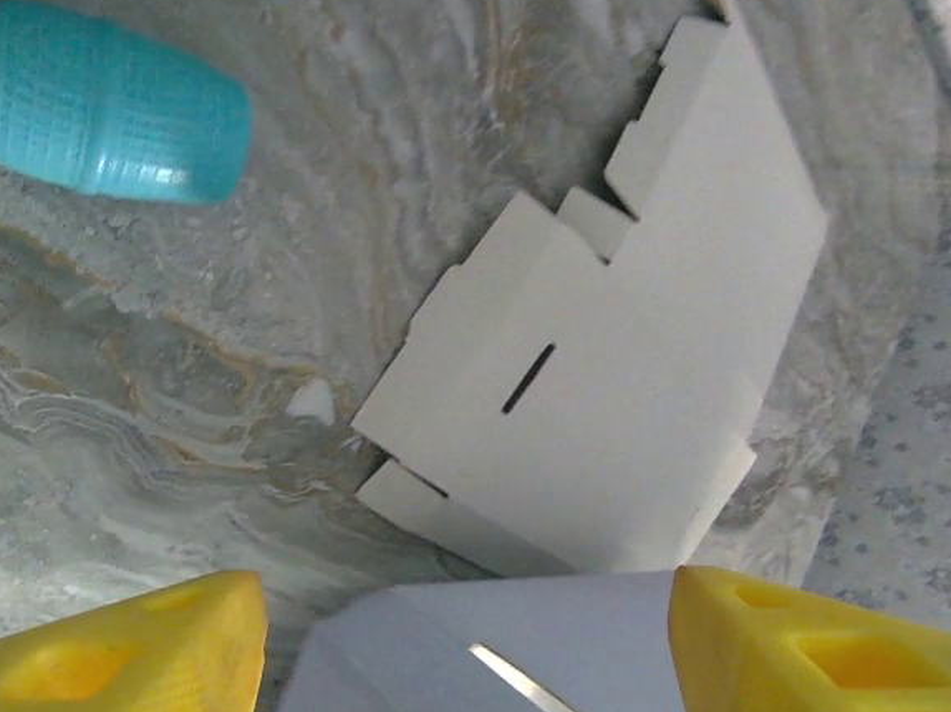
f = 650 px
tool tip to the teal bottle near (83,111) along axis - 97 millimetres
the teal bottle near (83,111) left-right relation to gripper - left
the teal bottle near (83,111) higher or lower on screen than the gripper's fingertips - higher
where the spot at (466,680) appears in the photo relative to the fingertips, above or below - below
